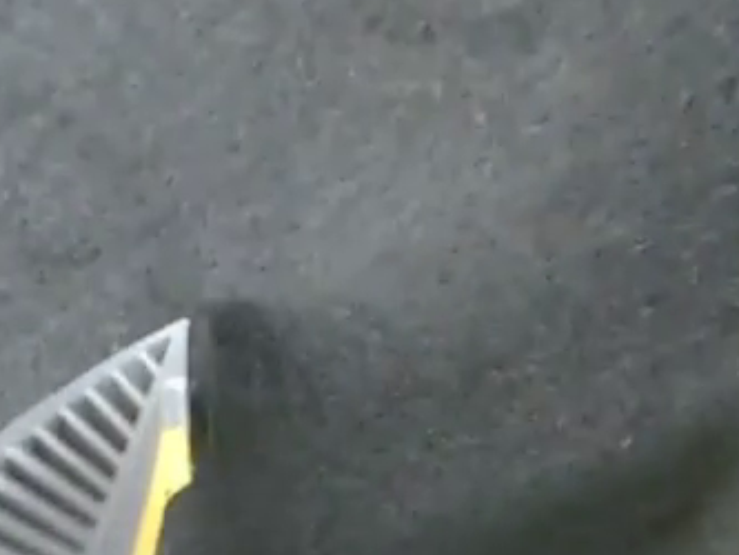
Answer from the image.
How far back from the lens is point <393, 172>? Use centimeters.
12.5
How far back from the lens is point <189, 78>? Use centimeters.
11.7
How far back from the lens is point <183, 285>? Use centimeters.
12.8
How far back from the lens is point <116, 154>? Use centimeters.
12.0
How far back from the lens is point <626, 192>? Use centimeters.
13.0
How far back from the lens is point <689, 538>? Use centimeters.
15.4
